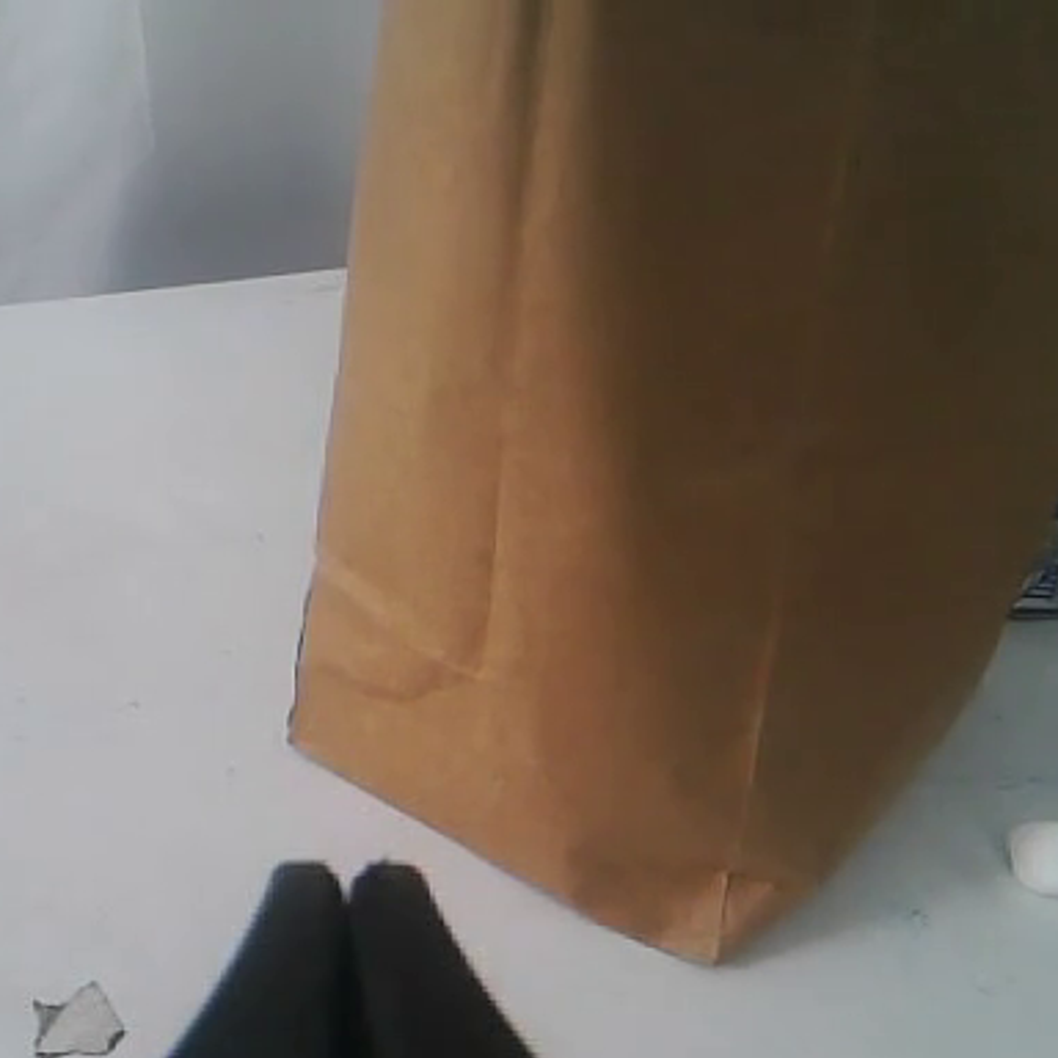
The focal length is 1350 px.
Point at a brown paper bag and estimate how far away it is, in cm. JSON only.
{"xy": [748, 296], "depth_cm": 27.7}
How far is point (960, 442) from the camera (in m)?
0.319
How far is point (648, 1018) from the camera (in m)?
0.335
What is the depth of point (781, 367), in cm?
28.6
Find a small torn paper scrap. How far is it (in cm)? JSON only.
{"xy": [86, 1026], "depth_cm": 32.4}
